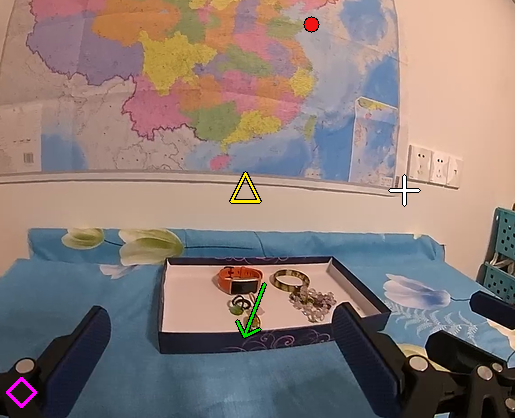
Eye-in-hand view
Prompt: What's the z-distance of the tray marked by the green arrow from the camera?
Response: 267 millimetres

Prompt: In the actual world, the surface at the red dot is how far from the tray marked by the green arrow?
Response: 569 millimetres

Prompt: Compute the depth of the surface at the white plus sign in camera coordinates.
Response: 621 millimetres

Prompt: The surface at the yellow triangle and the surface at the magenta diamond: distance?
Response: 493 millimetres

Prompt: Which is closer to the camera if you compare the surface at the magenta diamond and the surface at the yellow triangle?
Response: the surface at the magenta diamond

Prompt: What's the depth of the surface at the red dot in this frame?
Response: 471 millimetres

